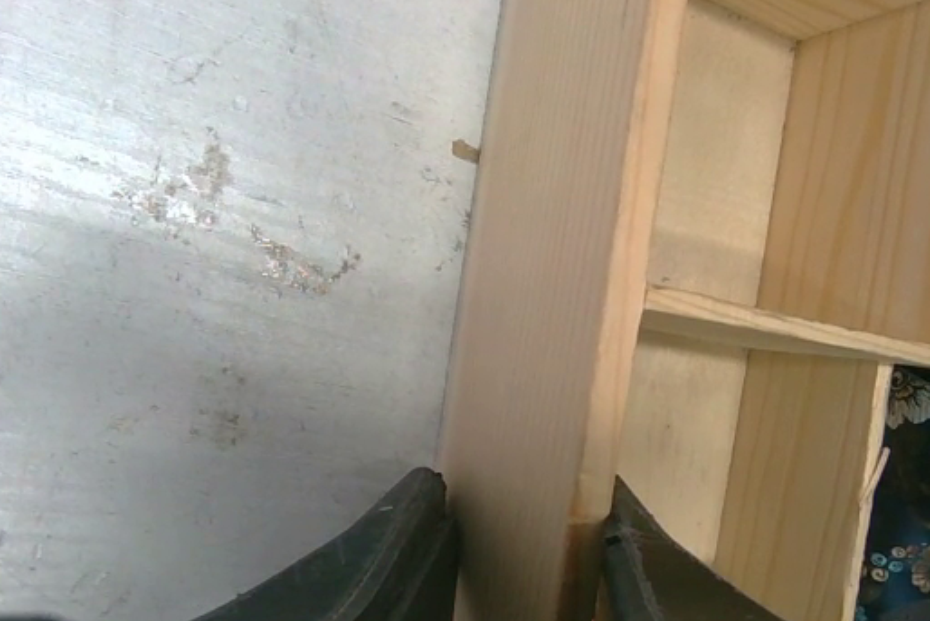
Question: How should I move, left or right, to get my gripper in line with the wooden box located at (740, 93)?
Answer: right

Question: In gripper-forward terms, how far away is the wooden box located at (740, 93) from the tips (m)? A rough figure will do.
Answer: That'd be 0.09m.

